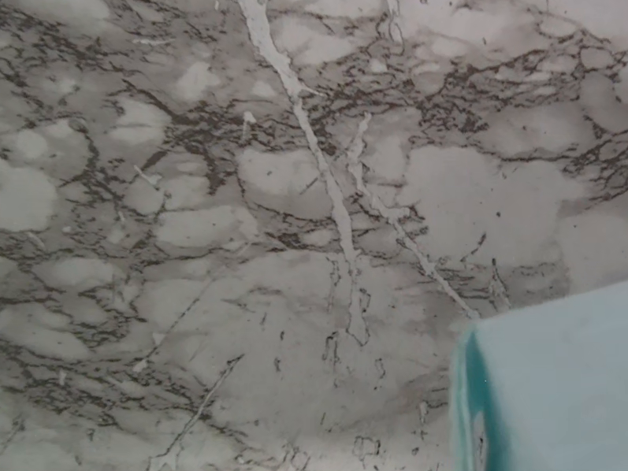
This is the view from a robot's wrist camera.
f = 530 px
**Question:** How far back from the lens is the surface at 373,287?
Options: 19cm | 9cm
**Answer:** 19cm

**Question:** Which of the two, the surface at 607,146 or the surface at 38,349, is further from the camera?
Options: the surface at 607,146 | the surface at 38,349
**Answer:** the surface at 38,349

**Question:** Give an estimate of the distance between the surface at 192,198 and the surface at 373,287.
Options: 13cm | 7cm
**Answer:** 7cm

